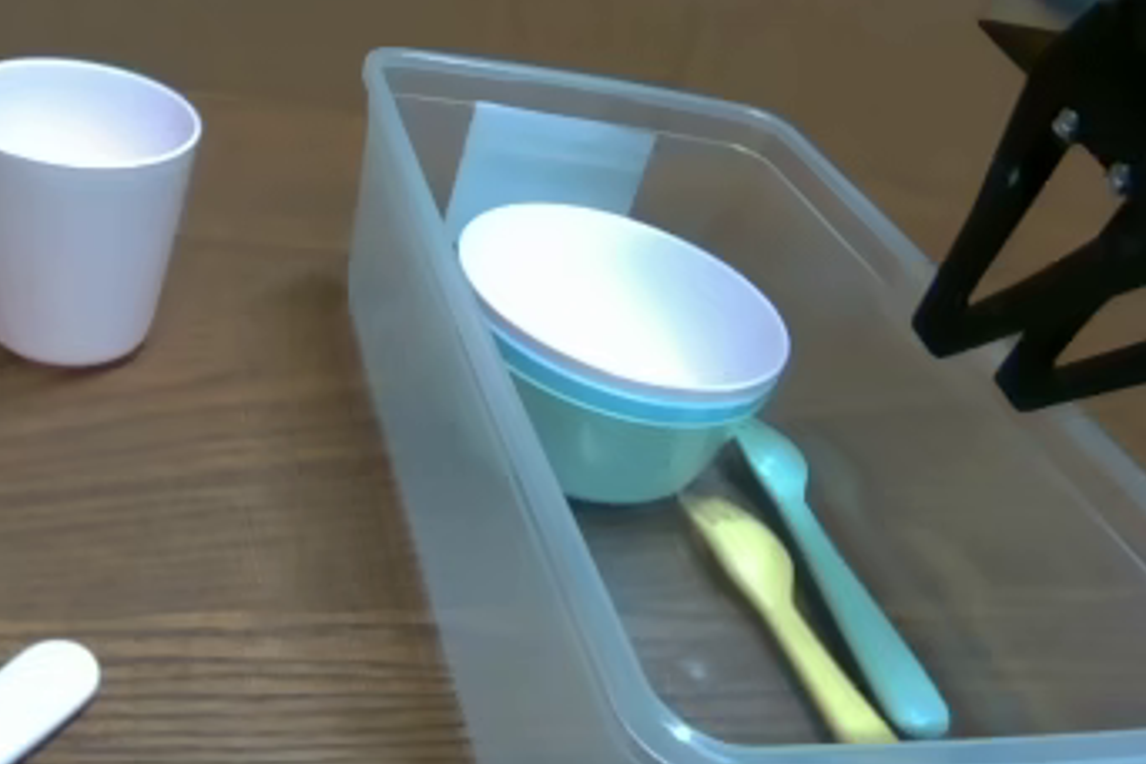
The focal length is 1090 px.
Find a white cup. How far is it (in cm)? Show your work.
Pixel: (72, 132)
Edge pixels: (73, 61), (73, 363)
Size in pixels = 363 − 61 = 302 px
Actual size ≈ 10.1 cm
Distance from the camera = focal length × actual size / size in pixels = 1090 × 10.1 / 302 = 36.5 cm
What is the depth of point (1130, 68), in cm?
24.8
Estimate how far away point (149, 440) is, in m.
0.357
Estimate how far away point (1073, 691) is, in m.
0.301
